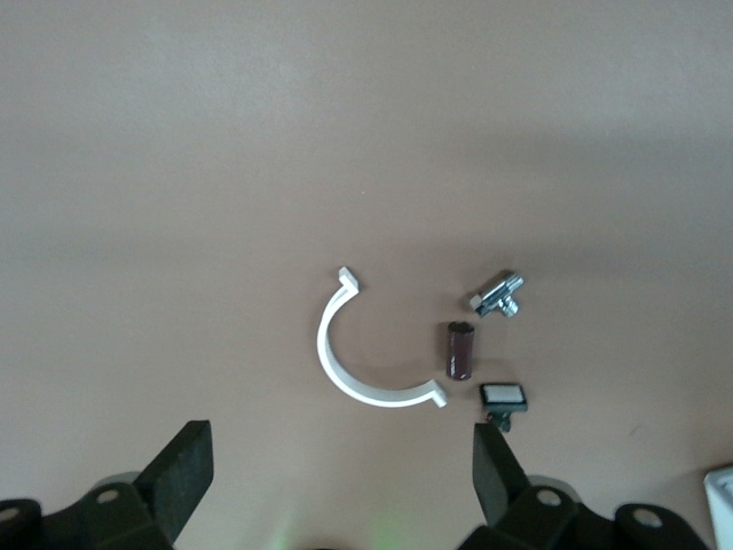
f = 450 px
1. Are my fingertips within 18 inches of the small metal fitting seen at (495, 297)?
1: No
2: Yes
2
